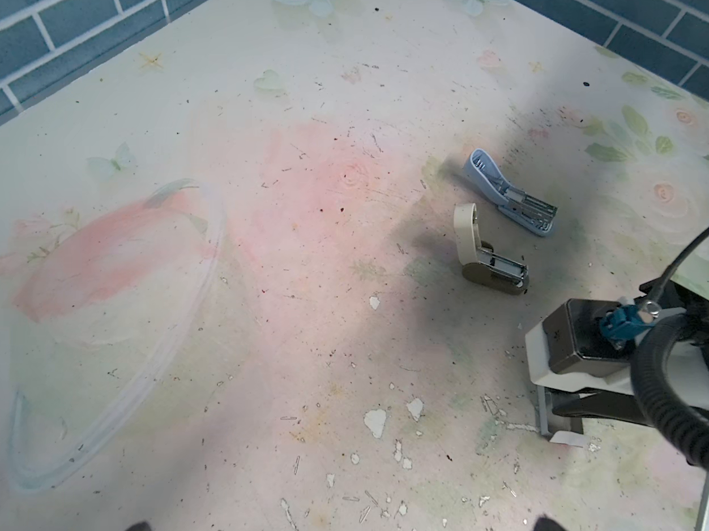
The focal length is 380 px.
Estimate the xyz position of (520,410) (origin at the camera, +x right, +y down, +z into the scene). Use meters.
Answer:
(0.140, 0.116, 0.315)

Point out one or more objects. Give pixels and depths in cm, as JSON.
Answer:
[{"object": "blue stapler", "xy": [510, 194], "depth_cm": 40.9}, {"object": "cream stapler", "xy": [486, 262], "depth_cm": 35.2}]

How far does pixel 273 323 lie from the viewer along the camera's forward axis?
0.322 metres

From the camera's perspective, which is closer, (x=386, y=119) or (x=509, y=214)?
(x=509, y=214)

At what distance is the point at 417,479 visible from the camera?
27.6 cm

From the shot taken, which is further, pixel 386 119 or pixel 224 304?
pixel 386 119

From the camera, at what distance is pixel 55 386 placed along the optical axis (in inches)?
10.72

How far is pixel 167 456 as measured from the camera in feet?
0.851

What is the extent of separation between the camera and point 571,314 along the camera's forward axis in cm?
18.8

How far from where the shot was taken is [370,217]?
0.393 m

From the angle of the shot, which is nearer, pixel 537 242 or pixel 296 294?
pixel 296 294

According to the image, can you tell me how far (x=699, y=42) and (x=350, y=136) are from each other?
543 millimetres

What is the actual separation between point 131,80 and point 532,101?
1.579 ft

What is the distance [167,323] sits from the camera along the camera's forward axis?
309 millimetres

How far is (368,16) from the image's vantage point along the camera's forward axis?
0.565 meters

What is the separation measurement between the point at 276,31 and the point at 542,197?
1.244 feet

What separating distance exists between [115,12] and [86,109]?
0.138m

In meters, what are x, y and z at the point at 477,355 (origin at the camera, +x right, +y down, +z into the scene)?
(0.108, 0.077, 0.335)
